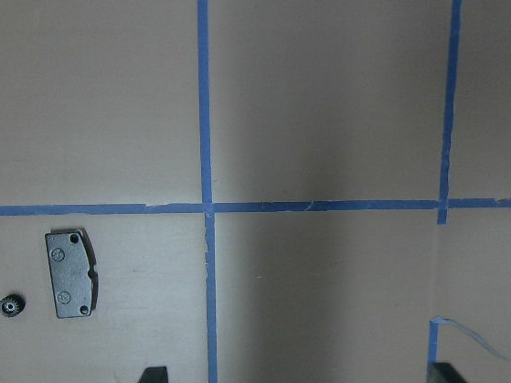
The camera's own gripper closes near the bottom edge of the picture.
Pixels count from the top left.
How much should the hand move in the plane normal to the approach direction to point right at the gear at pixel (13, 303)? Left 10.5in and down 2.3in
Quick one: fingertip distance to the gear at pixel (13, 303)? About 15.0in
